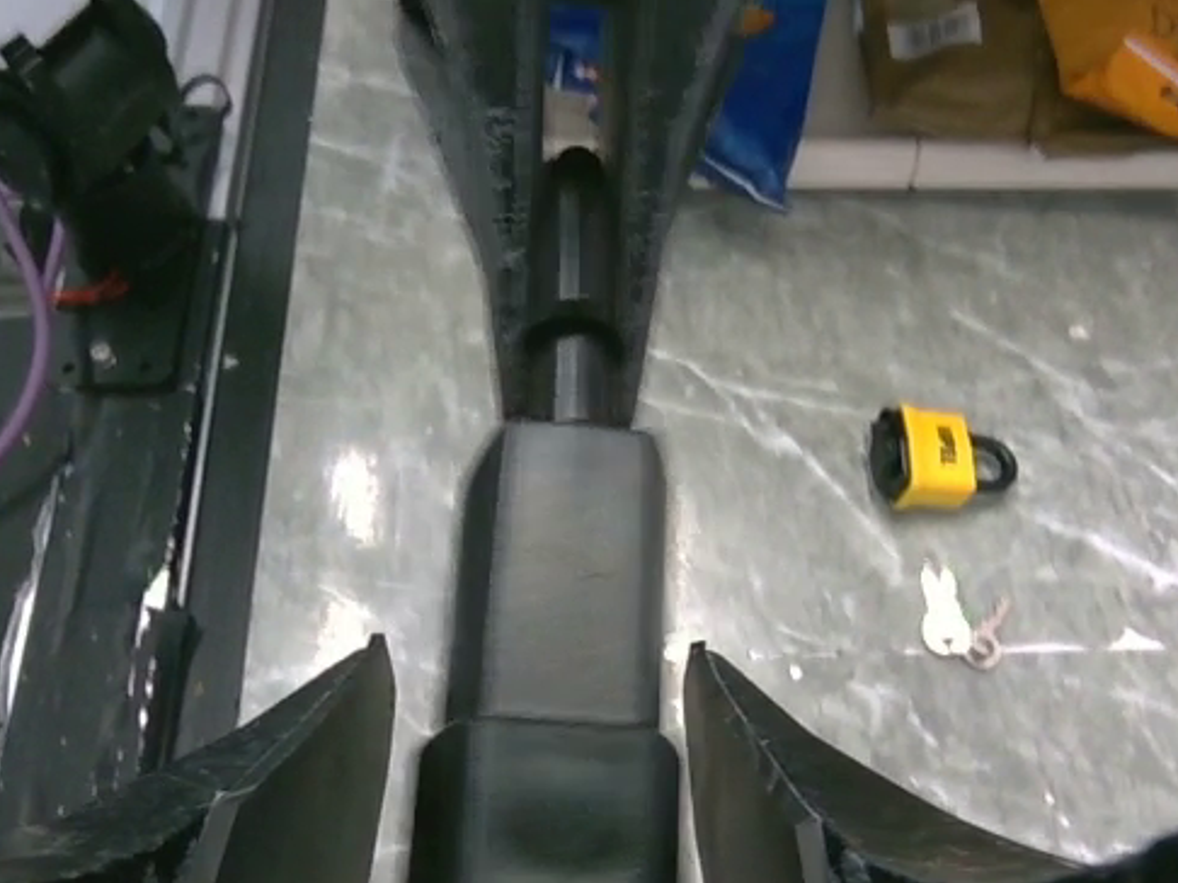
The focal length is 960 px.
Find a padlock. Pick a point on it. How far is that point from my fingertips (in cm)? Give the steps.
Where the fingertips would meet: pixel (534, 676), depth ≈ 14.9 cm
Padlock: pixel (929, 464), depth ≈ 44.9 cm
Ahead = object depth − fingertip depth = 44.9 − 14.9 = 30.0 cm
Right of the fingertips ≈ 17.6 cm
Down from the fingertips ≈ -6.2 cm
Total distance = √(ahead² + right² + down²) = √(30.0² + 17.6² + (-6.2)²) = 35.3 cm
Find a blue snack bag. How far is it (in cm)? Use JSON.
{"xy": [757, 127], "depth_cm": 49.8}
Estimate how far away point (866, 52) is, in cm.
54.4
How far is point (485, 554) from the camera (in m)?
0.09
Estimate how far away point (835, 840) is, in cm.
7.6
